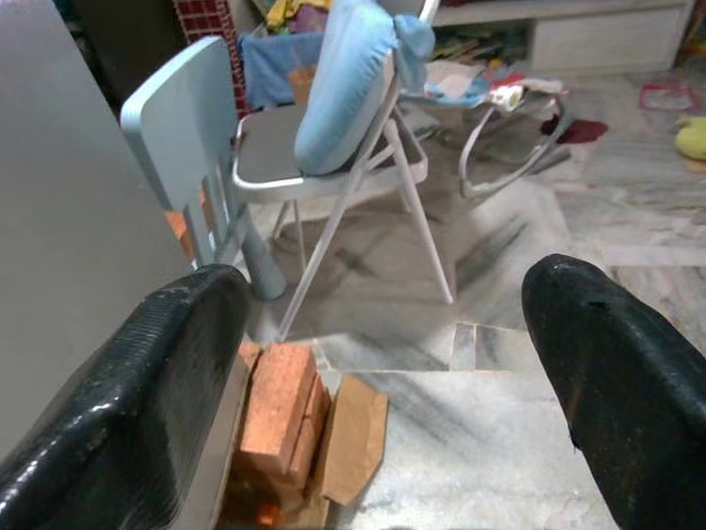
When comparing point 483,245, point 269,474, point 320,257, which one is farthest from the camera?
point 483,245

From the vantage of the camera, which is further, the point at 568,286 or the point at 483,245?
the point at 483,245

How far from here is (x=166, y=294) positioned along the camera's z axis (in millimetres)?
76

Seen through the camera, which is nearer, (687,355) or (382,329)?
(687,355)

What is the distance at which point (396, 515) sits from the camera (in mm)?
787

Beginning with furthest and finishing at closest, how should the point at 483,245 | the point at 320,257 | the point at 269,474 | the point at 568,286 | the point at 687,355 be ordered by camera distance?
the point at 483,245, the point at 320,257, the point at 269,474, the point at 568,286, the point at 687,355

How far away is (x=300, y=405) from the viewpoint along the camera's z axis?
78.8 centimetres

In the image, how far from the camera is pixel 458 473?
0.824 metres

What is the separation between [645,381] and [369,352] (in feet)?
3.262

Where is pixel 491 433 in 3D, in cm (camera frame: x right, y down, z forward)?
(26.1, 32.0, 86.7)

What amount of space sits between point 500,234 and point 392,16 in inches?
27.84

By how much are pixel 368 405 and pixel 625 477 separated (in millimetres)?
868

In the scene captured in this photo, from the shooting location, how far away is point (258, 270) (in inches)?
44.96

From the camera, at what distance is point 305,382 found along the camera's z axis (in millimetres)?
818

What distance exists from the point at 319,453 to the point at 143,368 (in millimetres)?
841

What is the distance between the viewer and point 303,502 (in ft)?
2.618

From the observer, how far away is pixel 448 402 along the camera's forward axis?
0.927 meters

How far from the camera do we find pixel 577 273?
8.7 centimetres

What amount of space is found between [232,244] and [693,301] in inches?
40.52

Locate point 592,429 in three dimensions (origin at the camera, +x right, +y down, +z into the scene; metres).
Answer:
(0.040, 0.028, 0.077)

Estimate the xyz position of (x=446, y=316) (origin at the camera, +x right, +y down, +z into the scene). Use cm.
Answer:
(22.0, 12.1, 108.9)

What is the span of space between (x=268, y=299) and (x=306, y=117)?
0.526m

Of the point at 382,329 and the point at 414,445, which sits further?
the point at 382,329
